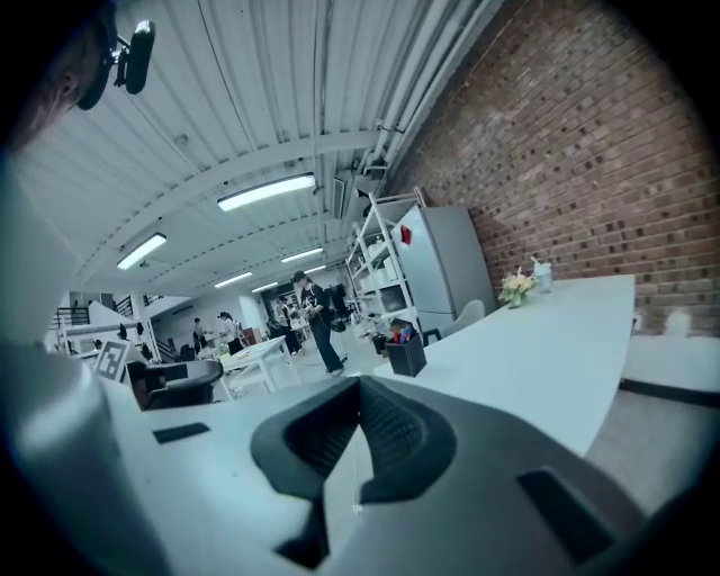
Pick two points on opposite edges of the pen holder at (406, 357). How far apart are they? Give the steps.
Actual size ≈ 11.1 cm
Edges: (390, 361), (423, 353)
Apparent size = √((423 - 390)² + (361 - 353)²) = 34 px
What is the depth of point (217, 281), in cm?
400.4
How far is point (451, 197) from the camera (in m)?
1.484
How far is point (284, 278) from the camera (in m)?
4.503
